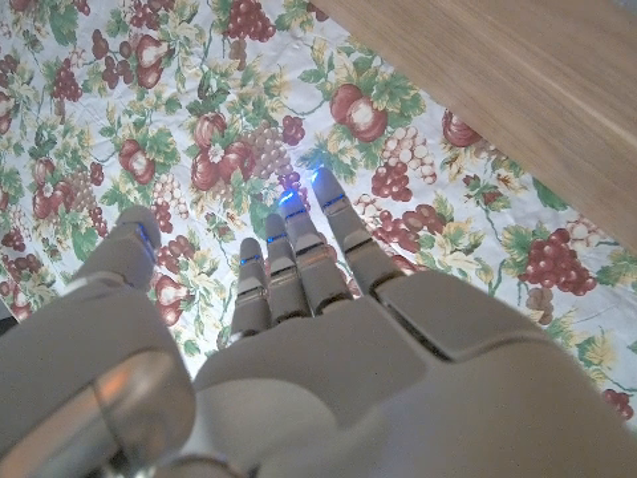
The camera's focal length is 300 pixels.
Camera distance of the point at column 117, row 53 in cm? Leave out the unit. 54.4
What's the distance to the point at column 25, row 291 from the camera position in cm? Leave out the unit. 60.0
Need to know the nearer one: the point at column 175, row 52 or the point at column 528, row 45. point at column 528, row 45
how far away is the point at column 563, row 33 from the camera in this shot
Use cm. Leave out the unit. 25.1
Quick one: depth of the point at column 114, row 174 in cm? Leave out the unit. 55.2
